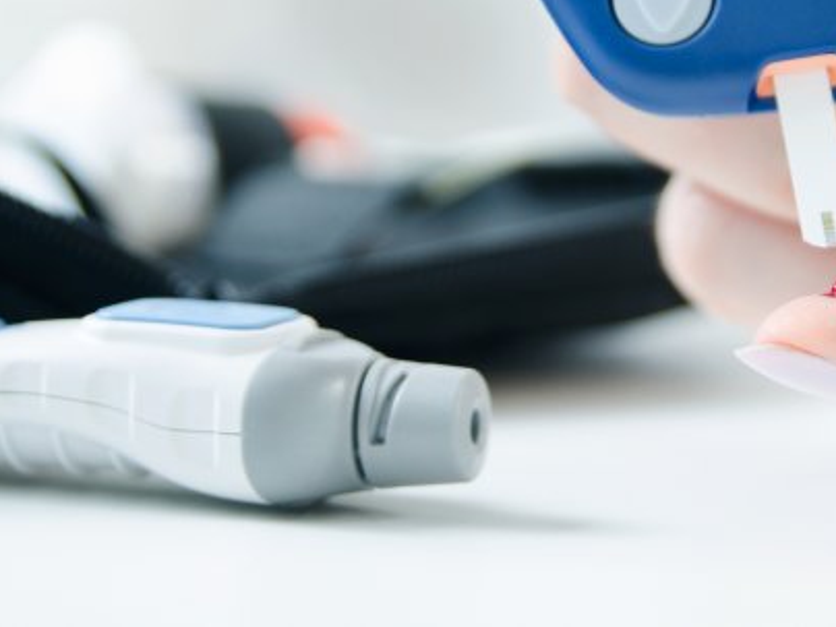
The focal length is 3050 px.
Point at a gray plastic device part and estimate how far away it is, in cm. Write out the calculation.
Location: (359, 423)
Edge pixels: (243, 425), (491, 419)
Size in pixels = √((491 - 243)² + (425 - 419)²) = 248 px
True size ≈ 2.9 cm
Depth = focal length × true size / size in pixels = 3050 × 2.9 / 248 = 35.7 cm
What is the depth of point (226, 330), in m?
0.35
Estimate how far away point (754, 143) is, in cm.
42.1
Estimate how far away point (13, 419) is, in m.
0.37
